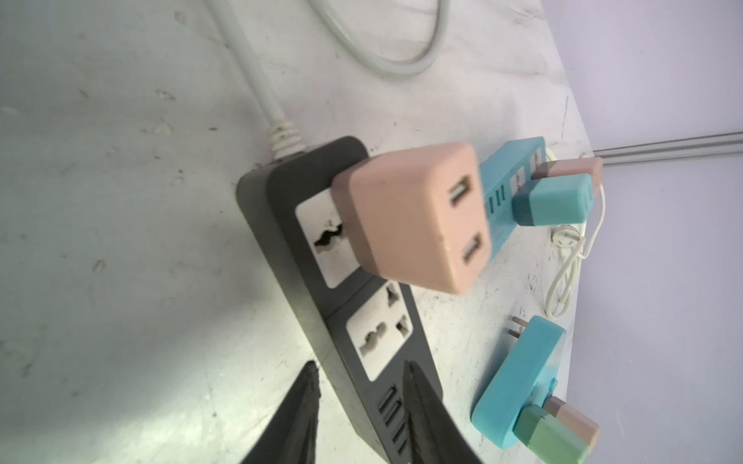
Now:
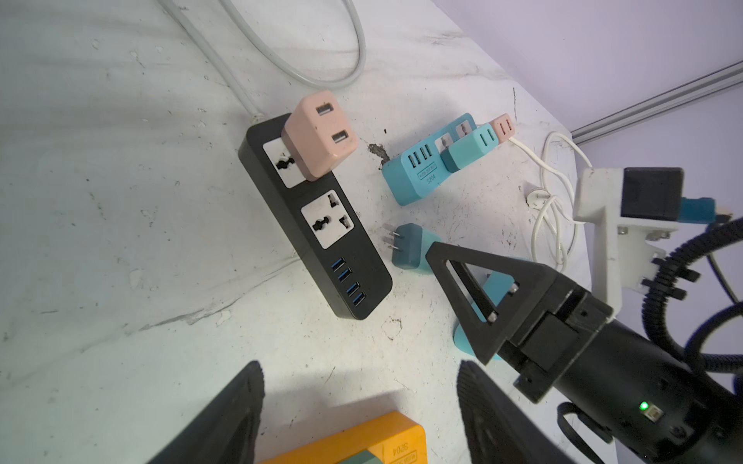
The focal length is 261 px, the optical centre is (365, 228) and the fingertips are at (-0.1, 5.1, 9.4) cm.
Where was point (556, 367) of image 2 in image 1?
out of view
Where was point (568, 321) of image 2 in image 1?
out of view
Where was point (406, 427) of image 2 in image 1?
out of view
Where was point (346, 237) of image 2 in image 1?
[400, 351]
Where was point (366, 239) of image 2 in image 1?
[424, 345]
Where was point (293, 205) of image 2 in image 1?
[335, 319]
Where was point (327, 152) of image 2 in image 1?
[448, 285]
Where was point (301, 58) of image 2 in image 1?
[359, 9]
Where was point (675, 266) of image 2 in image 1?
out of view
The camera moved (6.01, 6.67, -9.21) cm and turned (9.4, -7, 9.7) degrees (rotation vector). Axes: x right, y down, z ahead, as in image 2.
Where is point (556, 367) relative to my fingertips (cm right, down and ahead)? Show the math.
Same point in image 1: out of view, so can't triangulate
Depth by eye ≈ 14.5 cm
Right of the camera ≈ 10.7 cm
Down from the camera ≈ 7.3 cm
From the fingertips = (right, down, depth) − fingertips = (10.7, 7.3, 14.5) − (-0.1, 5.1, 9.4) = (10.8, 2.2, 5.1) cm
Between the fingers? no
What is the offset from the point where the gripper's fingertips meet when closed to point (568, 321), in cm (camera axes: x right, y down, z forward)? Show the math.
Same point in image 1: out of view, so can't triangulate
Depth by eye ≈ 14.7 cm
Right of the camera ≈ 11.5 cm
Down from the camera ≈ 4.9 cm
From the fingertips = (right, down, depth) − fingertips = (11.5, 4.9, 14.7) − (-0.1, 5.1, 9.4) = (11.6, -0.2, 5.3) cm
Between the fingers? no
